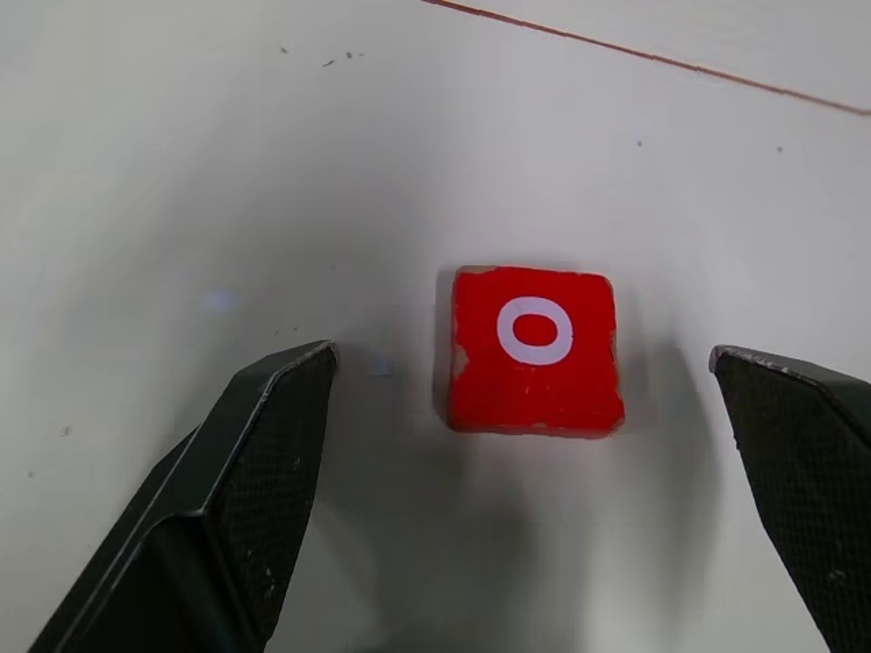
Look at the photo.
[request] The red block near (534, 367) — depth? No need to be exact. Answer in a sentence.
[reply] The red block near (534, 367) appears at a camera distance of 10cm.
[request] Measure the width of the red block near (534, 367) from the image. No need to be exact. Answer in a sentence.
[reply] The red block near (534, 367) has a width of 3cm.
